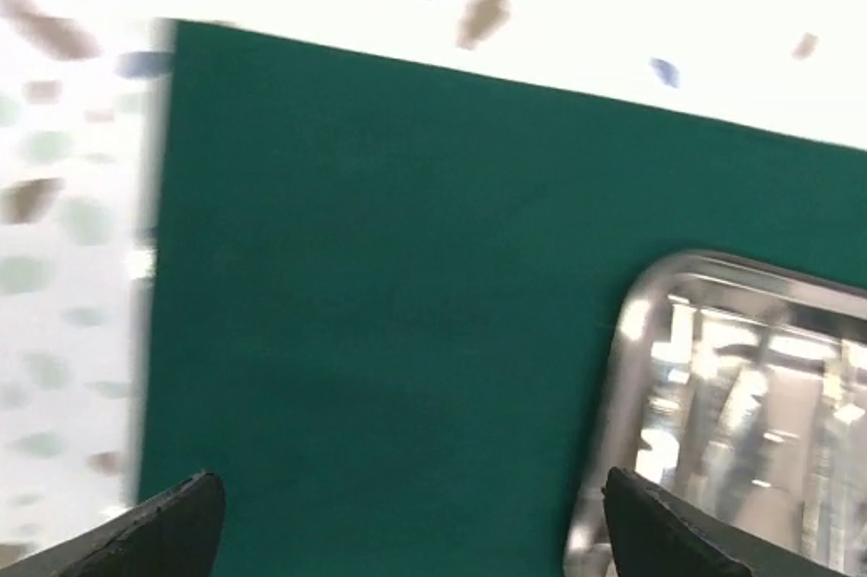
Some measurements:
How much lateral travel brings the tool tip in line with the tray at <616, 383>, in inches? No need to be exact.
Right: 3 inches.
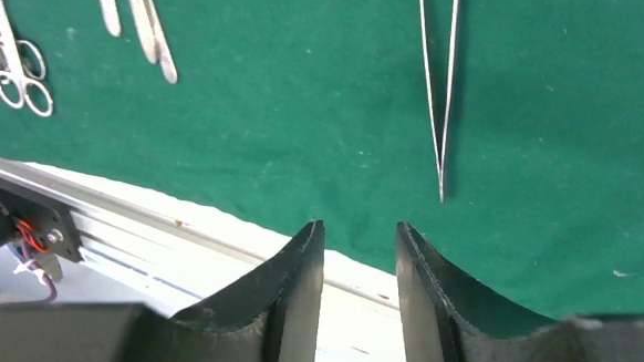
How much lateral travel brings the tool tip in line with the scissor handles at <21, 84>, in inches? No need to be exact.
Left: 10 inches.
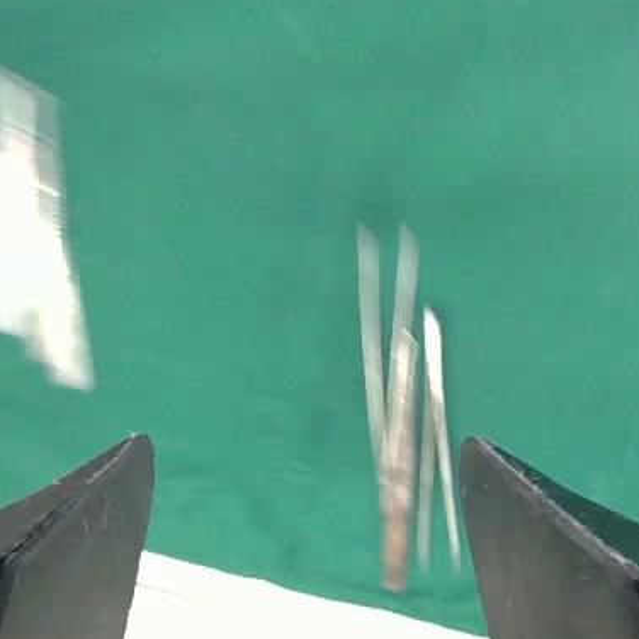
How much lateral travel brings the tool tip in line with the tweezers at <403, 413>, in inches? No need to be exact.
Right: 2 inches.
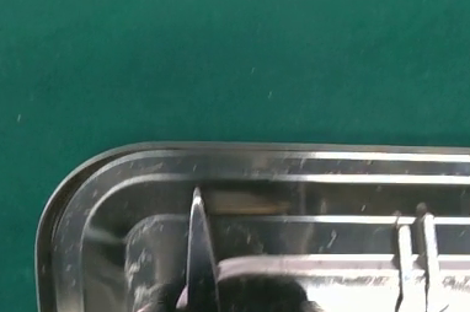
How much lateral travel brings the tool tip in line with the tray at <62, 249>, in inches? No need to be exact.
Left: 2 inches.
